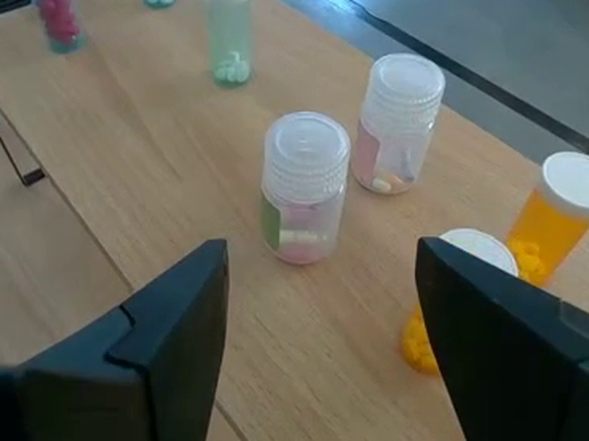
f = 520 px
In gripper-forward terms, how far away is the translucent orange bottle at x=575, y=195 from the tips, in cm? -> 6.7 cm.
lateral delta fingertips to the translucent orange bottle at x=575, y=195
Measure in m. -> Right: 0.090 m.
